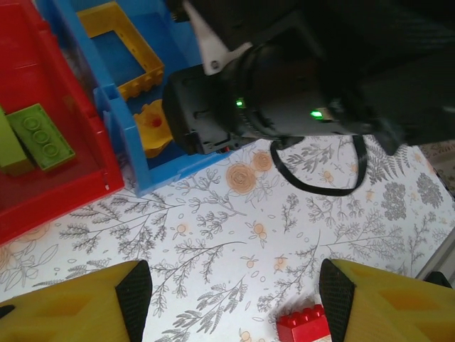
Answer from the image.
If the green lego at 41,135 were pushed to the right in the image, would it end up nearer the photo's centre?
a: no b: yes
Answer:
b: yes
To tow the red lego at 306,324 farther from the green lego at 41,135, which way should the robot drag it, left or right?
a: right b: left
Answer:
a: right
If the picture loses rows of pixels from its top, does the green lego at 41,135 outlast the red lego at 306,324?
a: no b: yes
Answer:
a: no
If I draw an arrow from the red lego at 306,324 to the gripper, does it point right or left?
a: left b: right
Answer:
a: left
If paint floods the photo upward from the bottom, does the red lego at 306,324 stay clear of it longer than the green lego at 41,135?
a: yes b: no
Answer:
b: no
